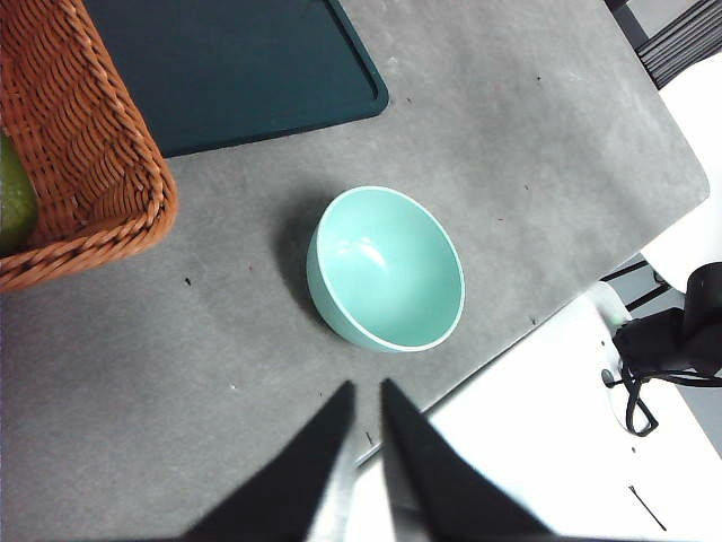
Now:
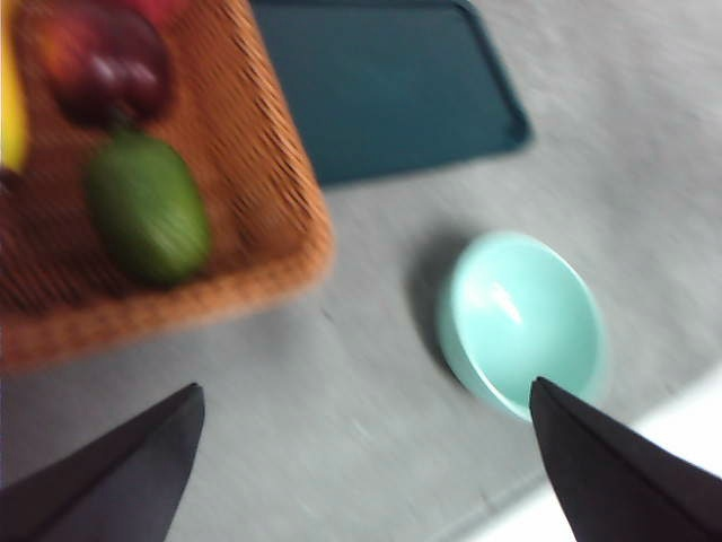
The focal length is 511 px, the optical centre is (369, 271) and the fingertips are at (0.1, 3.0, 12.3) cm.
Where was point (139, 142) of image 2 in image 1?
out of view
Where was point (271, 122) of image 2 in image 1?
[97, 80]
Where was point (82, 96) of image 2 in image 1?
out of view
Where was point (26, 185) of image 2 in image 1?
out of view
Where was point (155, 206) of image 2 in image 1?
out of view
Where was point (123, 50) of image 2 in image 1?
out of view
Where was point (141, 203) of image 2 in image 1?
out of view
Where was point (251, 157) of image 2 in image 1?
[77, 118]
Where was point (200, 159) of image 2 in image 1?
[25, 130]
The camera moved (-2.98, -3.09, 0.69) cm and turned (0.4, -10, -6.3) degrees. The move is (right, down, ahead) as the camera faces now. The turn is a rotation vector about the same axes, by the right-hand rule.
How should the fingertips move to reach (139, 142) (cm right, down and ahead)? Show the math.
Match in image 1: out of view, so can't triangulate
Depth: about 25.9 cm
Right of the camera = (x - centre x) * depth / focal length = (139 - 369) * 25.9 / 511 = -11.7 cm
Down from the camera = (y - centre y) * depth / focal length = (142 - 271) * 25.9 / 511 = -6.5 cm
Offset = (right, down, depth) - fingertips = (-11.7, -6.5, 25.9) - (0.1, 3.0, 12.3) = (-11.8, -9.5, 13.6) cm
Would the fingertips close on that exact spot? no
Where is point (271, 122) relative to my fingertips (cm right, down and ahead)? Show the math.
Match in image 1: (97, 80)
Lens distortion: small
With the camera's turn undone = (97, 80) rotated by (-0.4, 10, 6.3) degrees = (223, 75)
Shift in x = 223 - 271 = -48 px
Pixels from centre = 223 - 369 = -146 px
Depth = (focal length * move right - pixels from centre * move ahead) / shift = (511 * (-2.98) - (-146) * 0.69) / (-48) = (-1522.78 - (-100.74)) / (-48) = -1422.04 / (-48) = 29.6 cm
Right of the camera = (x - centre x) * depth / focal length = (271 - 369) * 29.6 / 511 = -5.7 cm
Down from the camera = (y - centre y) * depth / focal length = (122 - 271) * 29.6 / 511 = -8.6 cm
Offset = (right, down, depth) - fingertips = (-5.7, -8.6, 29.6) - (0.1, 3.0, 12.3) = (-5.8, -11.6, 17.3) cm
Would the fingertips close on that exact spot? no
